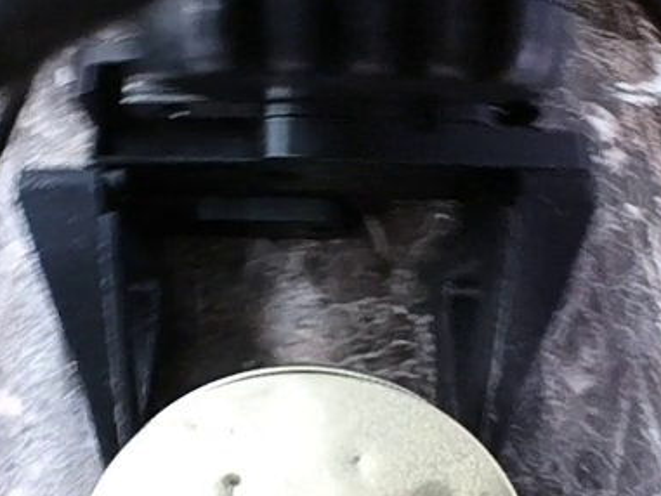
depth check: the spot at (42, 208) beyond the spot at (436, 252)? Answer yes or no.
no

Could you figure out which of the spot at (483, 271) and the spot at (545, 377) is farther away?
spot at (545, 377)

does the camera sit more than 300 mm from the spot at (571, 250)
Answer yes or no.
no

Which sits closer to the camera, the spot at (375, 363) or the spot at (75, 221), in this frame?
spot at (75, 221)

